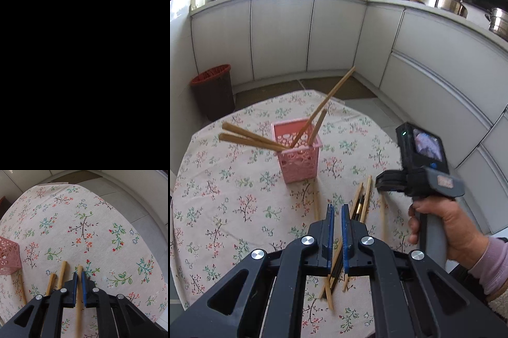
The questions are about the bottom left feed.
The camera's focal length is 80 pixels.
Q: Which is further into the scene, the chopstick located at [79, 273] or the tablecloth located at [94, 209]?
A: the tablecloth
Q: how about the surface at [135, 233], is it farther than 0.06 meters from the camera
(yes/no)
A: yes
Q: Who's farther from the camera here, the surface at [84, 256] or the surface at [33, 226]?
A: the surface at [33, 226]
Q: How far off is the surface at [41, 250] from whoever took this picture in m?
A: 0.142 meters
